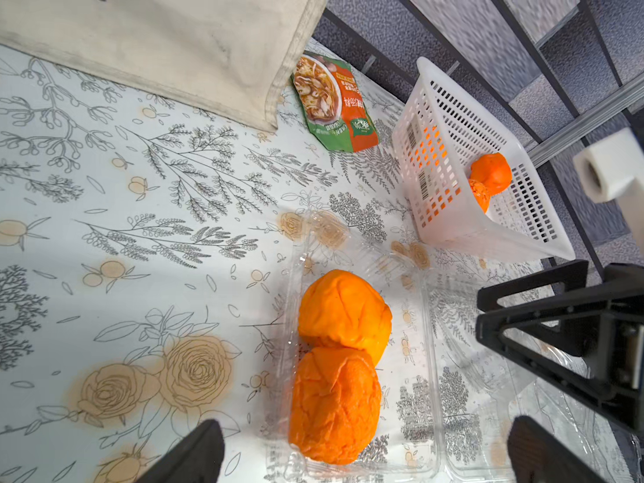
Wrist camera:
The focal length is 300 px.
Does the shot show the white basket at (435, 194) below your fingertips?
No

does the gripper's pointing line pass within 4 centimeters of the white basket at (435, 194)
No

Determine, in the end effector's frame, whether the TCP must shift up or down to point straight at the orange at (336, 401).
Down

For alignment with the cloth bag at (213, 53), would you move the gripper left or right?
Left

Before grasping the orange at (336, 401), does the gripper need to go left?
Yes

